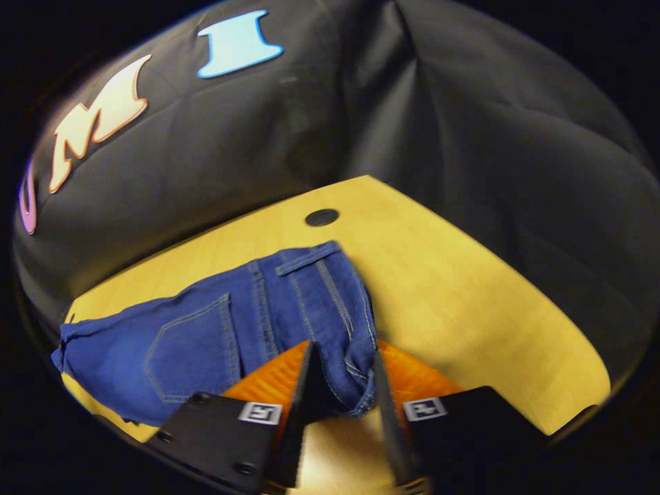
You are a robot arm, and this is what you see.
Where along the depth axis is the spot at (515, 315), counting from the camera, in inches? Leave out the unit. 5.0
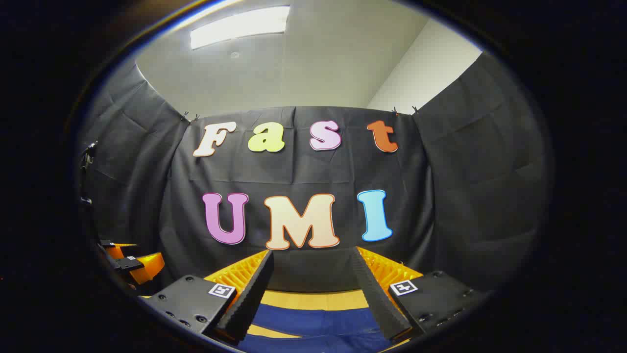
Where along the depth axis is the spot at (248, 255), counting from the camera, in inches? Leave out the unit. 25.3
